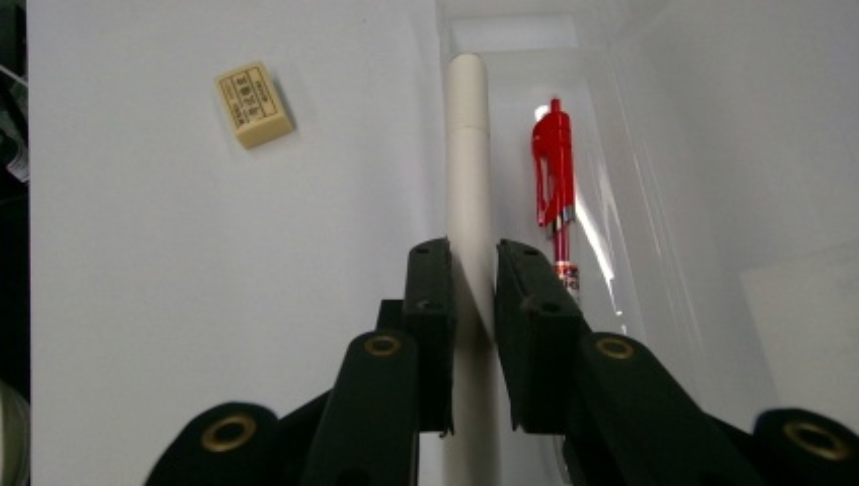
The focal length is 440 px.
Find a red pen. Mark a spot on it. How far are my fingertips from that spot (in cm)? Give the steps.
Where the fingertips would meet: at (463, 268), depth ≈ 11.2 cm
Red pen: at (554, 169), depth ≈ 17.7 cm
Ahead = object depth - fingertip depth = 17.7 - 11.2 = 6.5 cm
Right of the fingertips ≈ 4.2 cm
Down from the fingertips ≈ -3.6 cm
Distance = √(ahead² + right² + down²) = √(6.5² + 4.2² + (-3.6)²) = 8.5 cm
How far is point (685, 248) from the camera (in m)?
0.176
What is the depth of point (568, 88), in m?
0.203
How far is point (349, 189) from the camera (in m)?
0.187
